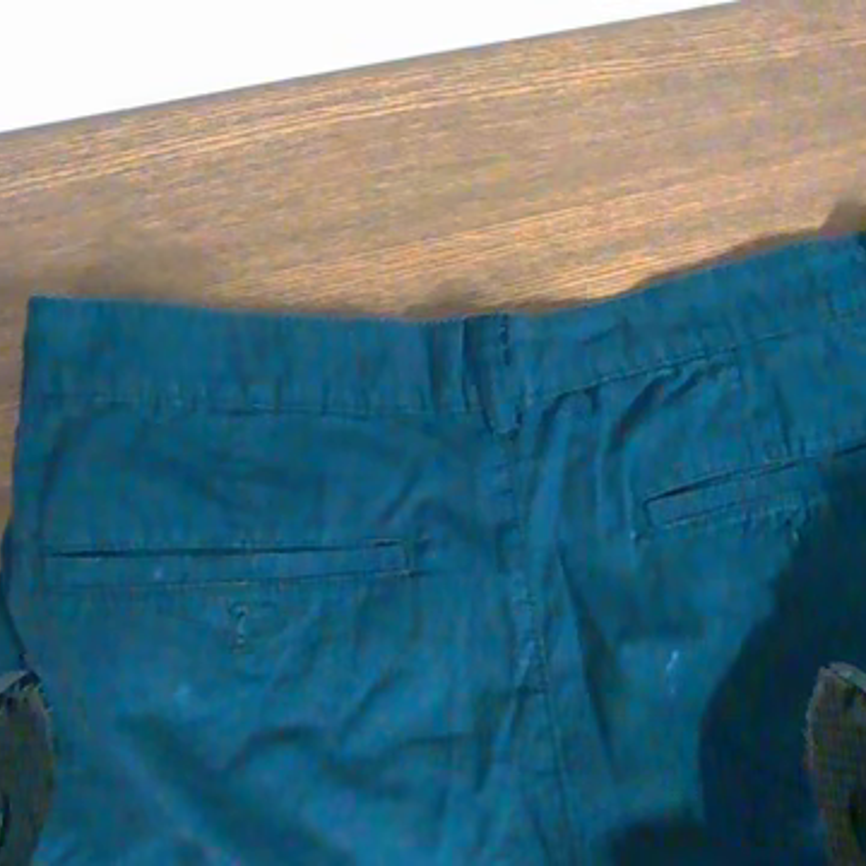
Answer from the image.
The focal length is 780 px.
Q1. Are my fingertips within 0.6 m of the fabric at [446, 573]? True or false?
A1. True.

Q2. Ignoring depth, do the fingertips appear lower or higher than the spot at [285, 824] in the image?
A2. Higher.

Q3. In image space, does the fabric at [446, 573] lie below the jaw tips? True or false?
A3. False.

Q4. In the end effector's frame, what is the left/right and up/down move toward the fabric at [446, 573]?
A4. 0.005 m right, 0.122 m down.

